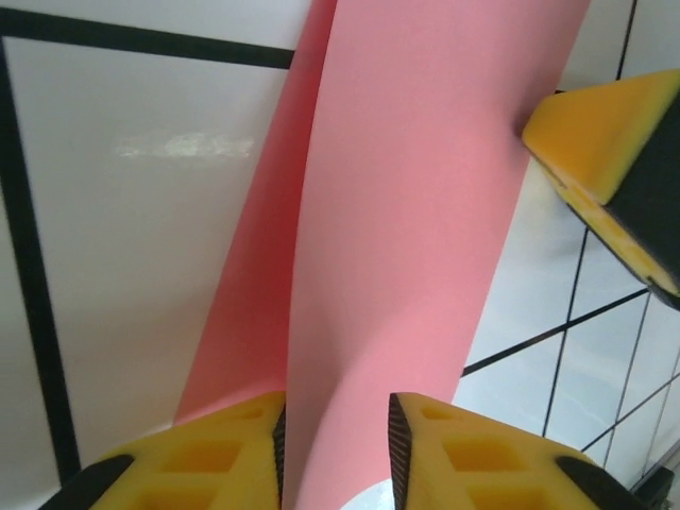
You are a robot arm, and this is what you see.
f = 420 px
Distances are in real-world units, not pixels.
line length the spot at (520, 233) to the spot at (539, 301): 0.040m
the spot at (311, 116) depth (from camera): 0.094m
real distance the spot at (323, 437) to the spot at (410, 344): 0.037m
